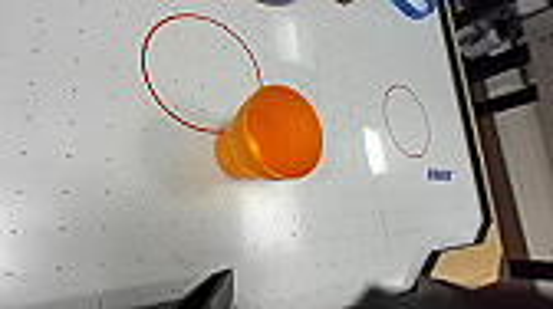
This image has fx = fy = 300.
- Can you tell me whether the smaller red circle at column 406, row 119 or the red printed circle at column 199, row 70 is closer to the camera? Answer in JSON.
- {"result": "red printed circle"}
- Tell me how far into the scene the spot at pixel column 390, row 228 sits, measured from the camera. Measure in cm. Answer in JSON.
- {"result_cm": 41.0}
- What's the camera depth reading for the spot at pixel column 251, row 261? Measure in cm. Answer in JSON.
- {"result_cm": 28.7}
